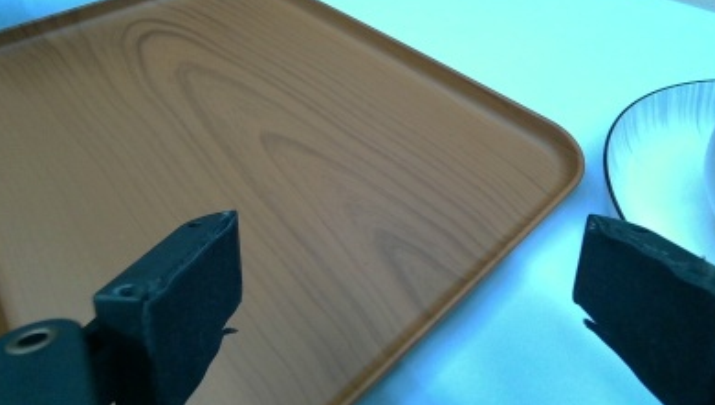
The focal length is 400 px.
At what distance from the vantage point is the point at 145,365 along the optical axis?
0.203 feet

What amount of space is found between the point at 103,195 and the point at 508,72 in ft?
0.864

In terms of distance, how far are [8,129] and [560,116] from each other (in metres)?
0.346

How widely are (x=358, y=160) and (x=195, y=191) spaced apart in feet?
0.291

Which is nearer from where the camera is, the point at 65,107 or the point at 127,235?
the point at 127,235

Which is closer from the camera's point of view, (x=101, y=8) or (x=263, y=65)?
(x=263, y=65)

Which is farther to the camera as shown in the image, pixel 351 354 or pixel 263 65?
pixel 263 65

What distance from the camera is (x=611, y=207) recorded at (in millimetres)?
188

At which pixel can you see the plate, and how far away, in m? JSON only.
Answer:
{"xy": [657, 145], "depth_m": 0.209}

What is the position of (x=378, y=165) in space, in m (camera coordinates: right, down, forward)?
(0.012, -0.020, 0.218)

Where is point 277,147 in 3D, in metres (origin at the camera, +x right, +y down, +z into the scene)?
(-0.046, -0.032, 0.232)

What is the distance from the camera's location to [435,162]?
0.217 m

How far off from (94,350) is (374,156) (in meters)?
0.176

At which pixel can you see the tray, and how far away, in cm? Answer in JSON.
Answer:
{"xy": [255, 118], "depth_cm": 25.0}

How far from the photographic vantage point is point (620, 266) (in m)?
0.078

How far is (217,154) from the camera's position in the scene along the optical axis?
0.758 ft

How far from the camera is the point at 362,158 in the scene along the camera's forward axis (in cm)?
22.3

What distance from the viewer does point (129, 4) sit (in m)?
0.352

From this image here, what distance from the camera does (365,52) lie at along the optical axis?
29.1cm
